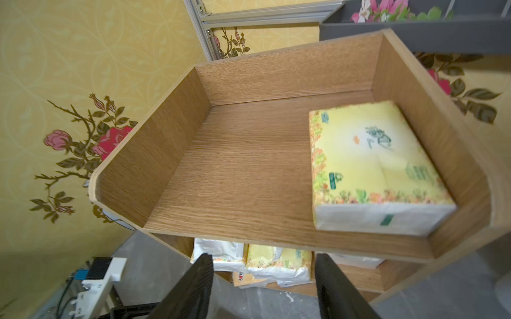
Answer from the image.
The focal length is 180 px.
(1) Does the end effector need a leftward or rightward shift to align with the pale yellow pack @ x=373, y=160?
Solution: Right
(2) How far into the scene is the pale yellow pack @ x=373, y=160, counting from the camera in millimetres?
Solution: 152 mm
